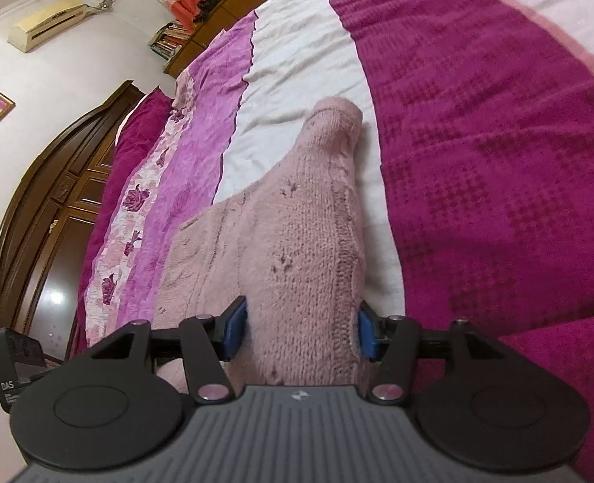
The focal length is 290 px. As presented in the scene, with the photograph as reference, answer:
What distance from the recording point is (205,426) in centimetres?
4.6

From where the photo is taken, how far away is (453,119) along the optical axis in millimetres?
178

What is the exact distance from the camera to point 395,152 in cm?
20.3

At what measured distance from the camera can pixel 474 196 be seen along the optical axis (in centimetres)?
14.4

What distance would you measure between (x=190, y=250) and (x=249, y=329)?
205 millimetres

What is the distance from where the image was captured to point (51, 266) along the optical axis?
95.1cm

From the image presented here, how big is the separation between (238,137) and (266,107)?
0.077 m

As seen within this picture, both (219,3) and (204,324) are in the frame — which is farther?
(219,3)

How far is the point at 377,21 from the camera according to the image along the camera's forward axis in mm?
313

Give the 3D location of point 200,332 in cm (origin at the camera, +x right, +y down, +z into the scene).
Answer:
(-3.0, 2.8, 8.4)

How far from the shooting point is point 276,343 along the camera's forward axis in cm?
10.2

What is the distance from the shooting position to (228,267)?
0.192 meters

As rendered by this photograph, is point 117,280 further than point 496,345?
Yes

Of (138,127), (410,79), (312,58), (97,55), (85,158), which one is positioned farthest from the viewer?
(97,55)

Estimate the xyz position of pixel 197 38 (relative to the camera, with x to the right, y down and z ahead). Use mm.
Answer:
(-839, -1679, 1931)

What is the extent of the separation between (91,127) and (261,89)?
5.104ft

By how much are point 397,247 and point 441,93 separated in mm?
133

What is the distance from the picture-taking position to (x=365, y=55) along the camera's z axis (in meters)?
0.298

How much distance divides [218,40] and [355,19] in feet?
3.138

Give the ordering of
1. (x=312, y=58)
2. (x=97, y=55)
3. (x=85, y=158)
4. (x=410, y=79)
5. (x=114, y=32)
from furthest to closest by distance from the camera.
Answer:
(x=114, y=32), (x=97, y=55), (x=85, y=158), (x=312, y=58), (x=410, y=79)

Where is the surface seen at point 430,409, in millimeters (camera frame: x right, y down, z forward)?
(27, 34, 48)

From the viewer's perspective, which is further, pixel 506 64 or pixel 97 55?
pixel 97 55

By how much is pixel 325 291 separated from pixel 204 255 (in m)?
0.186
